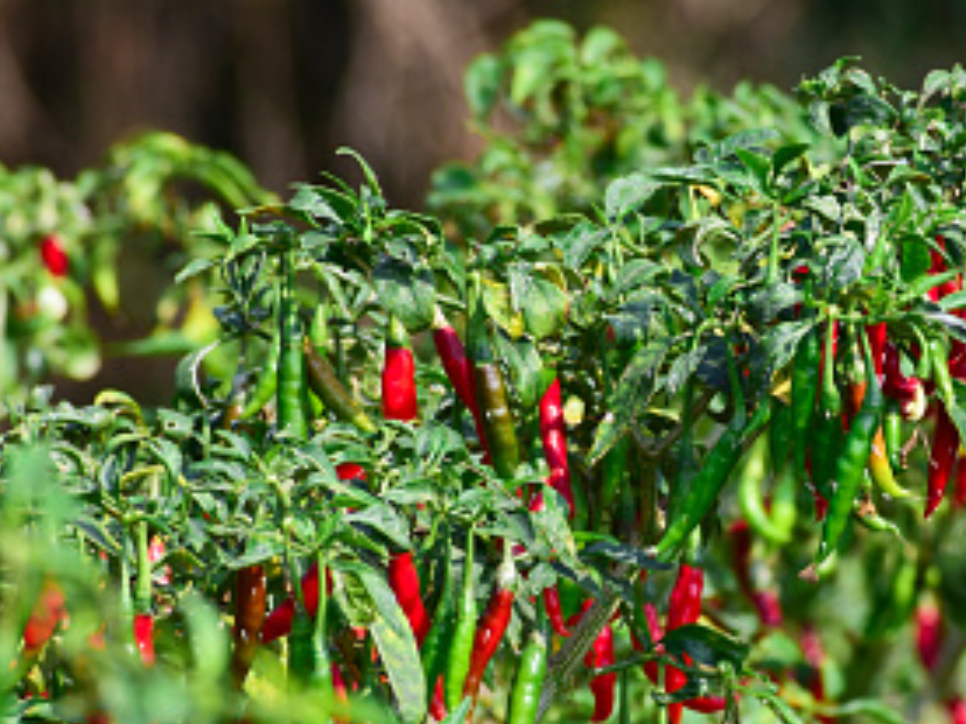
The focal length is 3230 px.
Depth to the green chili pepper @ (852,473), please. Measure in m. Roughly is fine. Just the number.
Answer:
1.2
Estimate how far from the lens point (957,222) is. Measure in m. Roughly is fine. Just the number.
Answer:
1.3
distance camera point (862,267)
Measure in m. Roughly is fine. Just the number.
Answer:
1.2
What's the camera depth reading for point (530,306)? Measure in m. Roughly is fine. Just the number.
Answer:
1.3
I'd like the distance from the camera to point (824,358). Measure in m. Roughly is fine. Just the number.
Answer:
1.2
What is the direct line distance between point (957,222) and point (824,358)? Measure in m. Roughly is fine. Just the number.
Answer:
0.1
